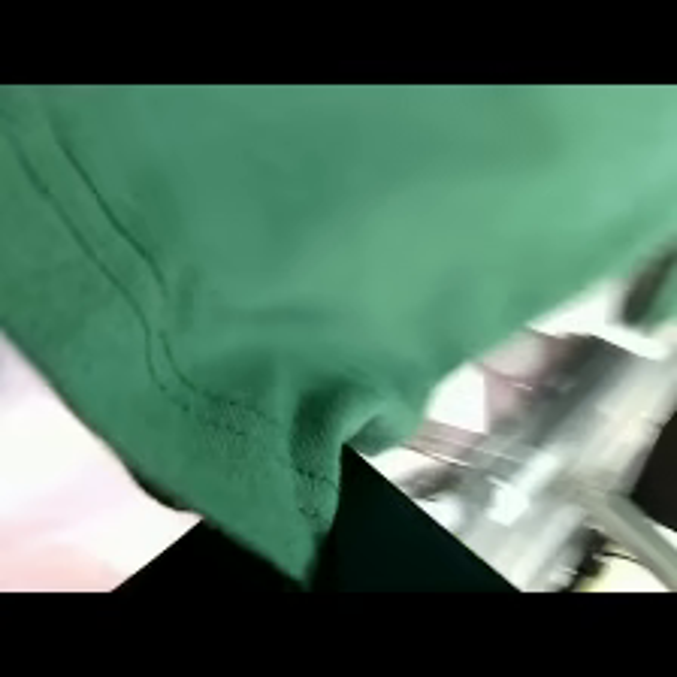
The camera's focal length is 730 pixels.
[request] Work out how far point (x=584, y=572) is from the camera's viewpoint. Measure in cm. Number only.
[reply] 75.0
[request] As seen in the photo, which lies farther from the camera: point (x=590, y=448) or point (x=578, y=388)?
[reply] point (x=590, y=448)
[request] Which would the camera see as farther away: point (x=469, y=497) or point (x=602, y=403)?
[reply] point (x=602, y=403)
[request] depth of point (x=518, y=430)
Measure in cm. Number only.
[reply] 43.6
[request] Depth reading at point (x=560, y=400)? Measure in cm. Number only.
[reply] 46.8
